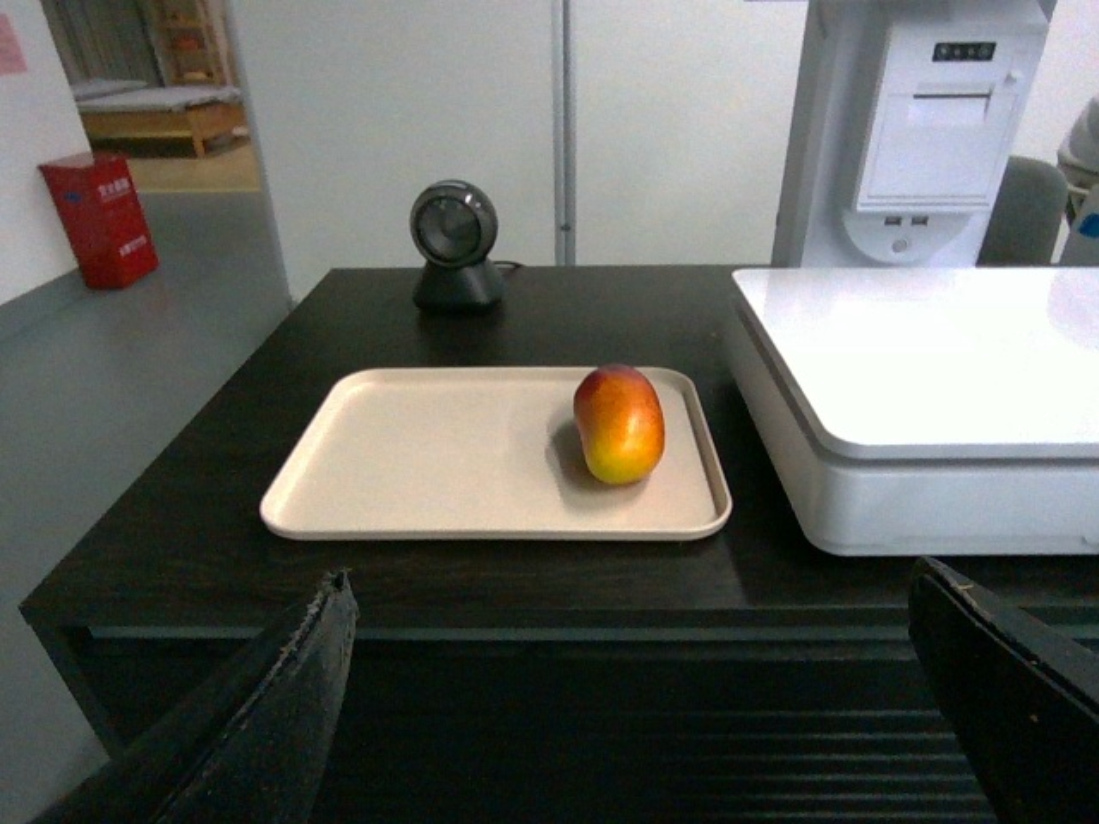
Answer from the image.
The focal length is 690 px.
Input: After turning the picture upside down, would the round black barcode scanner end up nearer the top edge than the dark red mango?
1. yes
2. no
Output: 2.
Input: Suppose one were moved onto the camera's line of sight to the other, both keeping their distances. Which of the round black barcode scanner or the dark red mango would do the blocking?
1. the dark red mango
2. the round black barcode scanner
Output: 1.
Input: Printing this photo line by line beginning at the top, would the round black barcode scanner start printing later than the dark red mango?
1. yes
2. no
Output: 2.
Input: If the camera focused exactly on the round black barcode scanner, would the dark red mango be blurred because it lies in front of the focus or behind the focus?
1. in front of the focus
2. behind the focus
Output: 1.
